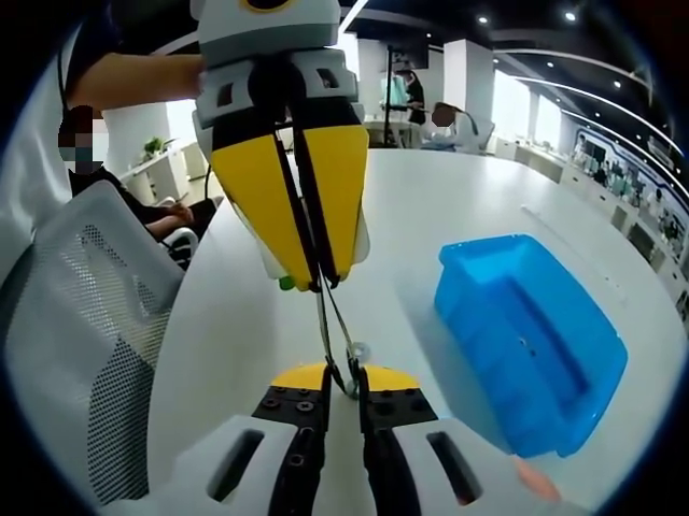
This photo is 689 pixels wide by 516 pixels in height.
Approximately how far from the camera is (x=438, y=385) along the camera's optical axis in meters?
0.12

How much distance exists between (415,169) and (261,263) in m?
0.41

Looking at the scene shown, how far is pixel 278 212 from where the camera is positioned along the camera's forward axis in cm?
6.1

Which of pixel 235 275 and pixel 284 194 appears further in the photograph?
pixel 235 275

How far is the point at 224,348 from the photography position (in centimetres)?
14.7

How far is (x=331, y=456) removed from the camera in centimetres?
9.3

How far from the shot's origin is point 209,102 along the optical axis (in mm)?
65

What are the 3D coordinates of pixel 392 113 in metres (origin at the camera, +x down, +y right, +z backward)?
(-1.460, 0.449, -1.838)

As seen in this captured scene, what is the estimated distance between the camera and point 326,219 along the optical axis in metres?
0.06

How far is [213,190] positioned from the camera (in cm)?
248.8

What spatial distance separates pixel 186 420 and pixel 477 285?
0.21 meters

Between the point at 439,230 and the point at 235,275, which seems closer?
the point at 235,275

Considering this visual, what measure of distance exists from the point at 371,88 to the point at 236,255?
13.729 feet

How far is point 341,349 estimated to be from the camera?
0.15 m

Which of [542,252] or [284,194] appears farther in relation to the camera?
[542,252]

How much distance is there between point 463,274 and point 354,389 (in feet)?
0.33

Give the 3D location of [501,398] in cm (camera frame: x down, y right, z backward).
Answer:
(8.4, 9.7, -9.9)

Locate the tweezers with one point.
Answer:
(325, 328)
